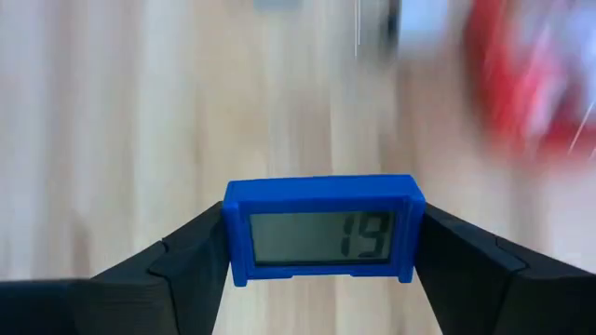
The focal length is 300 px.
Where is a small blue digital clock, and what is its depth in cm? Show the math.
Location: (313, 224)
Edges: (229, 232), (419, 228)
Apparent size = √((419 - 229)² + (232 - 228)²) = 190 px
True size ≈ 5.8 cm
Distance from the camera = focal length × true size / apparent size = 300 × 5.8 / 190 = 9.2 cm
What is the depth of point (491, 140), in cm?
19.4
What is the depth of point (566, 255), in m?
0.187
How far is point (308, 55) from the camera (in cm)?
20.7
